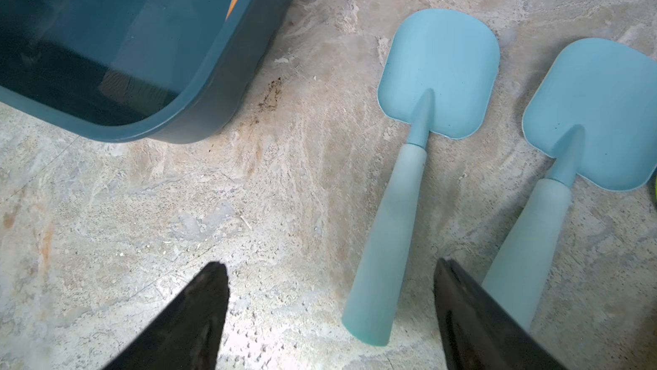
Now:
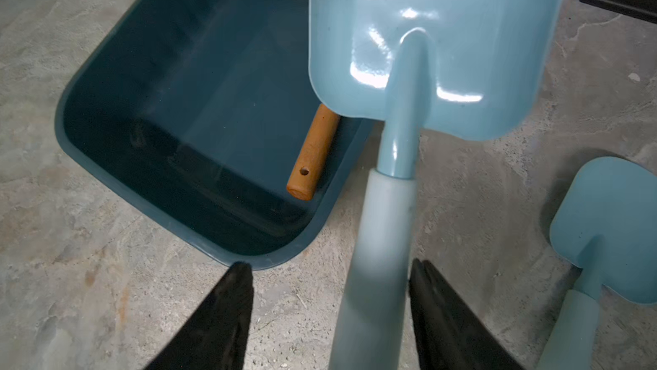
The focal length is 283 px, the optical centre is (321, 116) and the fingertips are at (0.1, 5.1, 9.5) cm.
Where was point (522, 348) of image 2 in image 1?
[489, 249]
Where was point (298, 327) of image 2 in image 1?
[242, 250]
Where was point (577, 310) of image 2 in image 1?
[545, 199]
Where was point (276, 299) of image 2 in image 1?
[218, 222]
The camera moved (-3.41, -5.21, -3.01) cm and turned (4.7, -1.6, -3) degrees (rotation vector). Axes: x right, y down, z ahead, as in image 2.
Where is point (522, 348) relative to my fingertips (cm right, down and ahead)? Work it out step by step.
Match in image 1: (489, 249)
Lens distortion: small, but non-square pixels can throw off triangulation
Estimated depth ~ 18.8 cm
Right of the camera ~ 13.3 cm
Down from the camera ~ 14.4 cm
From the fingertips = (right, down, depth) - fingertips = (13.3, 14.4, 18.8) - (0.1, 5.1, 9.5) = (13.2, 9.3, 9.3) cm
Would the fingertips close on that exact spot? no
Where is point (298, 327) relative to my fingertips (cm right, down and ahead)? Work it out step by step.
Match in image 1: (242, 250)
Lens distortion: small
Corrected for the turn = (242, 250) rotated by (-4.7, 1.6, 3) degrees = (240, 274)
Disparity in x = 240 - 298 = -58 px
Pixels from centre = 240 - 321 = -81 px
Depth = (focal length * move right - pixels from centre * move ahead) / disparity = (283 * (-3.41) - (-81) * (-3.01)) / (-58) = (-965.03 - 243.81) / (-58) = -1208.84 / (-58) = 20.8 cm
Right of the camera ~ -1.8 cm
Down from the camera ~ 14.5 cm
From the fingertips = (right, down, depth) - fingertips = (-1.8, 14.5, 20.8) - (0.1, 5.1, 9.5) = (-1.9, 9.4, 11.3) cm
Would the fingertips close on that exact spot? no
